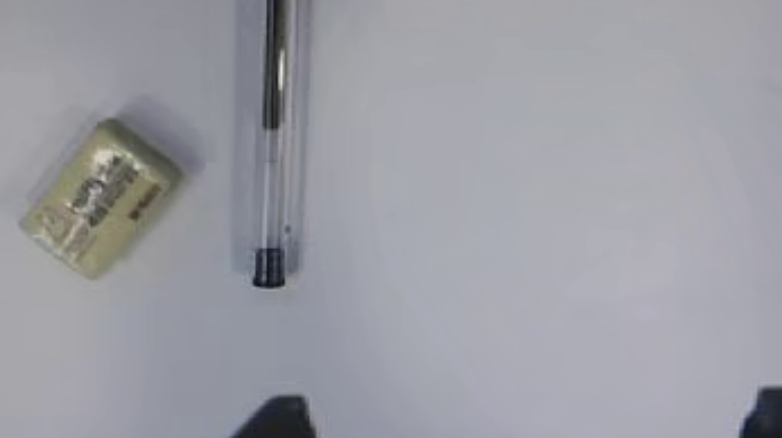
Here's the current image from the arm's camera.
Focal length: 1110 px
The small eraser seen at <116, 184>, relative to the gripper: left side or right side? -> Left
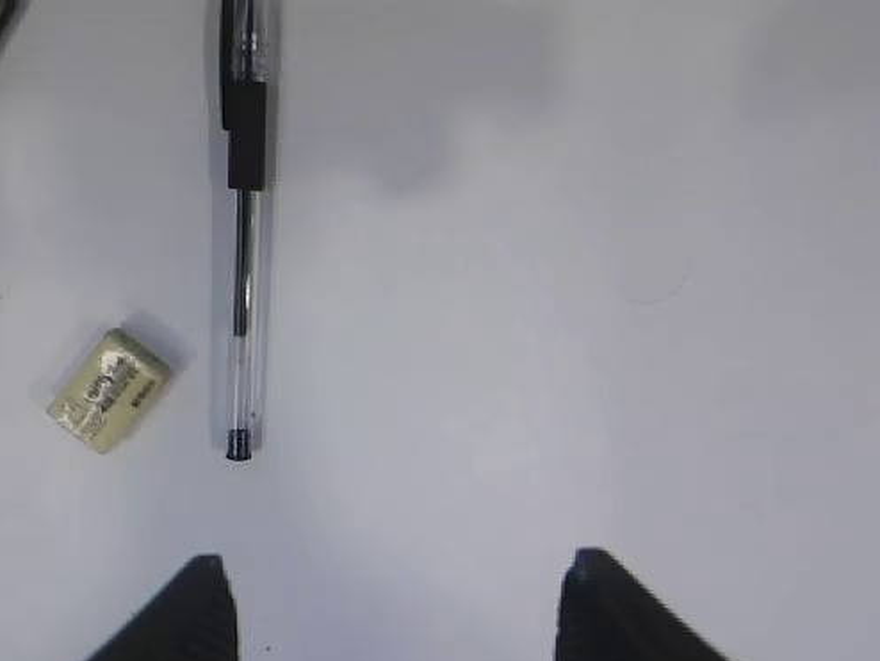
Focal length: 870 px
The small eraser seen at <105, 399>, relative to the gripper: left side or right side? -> Left
